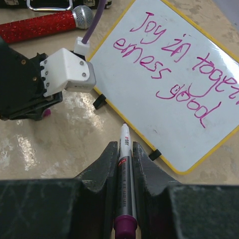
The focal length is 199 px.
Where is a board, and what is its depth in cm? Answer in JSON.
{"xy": [133, 99], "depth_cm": 38.2}
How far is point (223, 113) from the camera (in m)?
0.330
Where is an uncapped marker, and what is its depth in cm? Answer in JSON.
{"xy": [125, 164], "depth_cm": 12.1}
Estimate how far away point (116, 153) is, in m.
0.120
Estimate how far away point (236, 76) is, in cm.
32.0
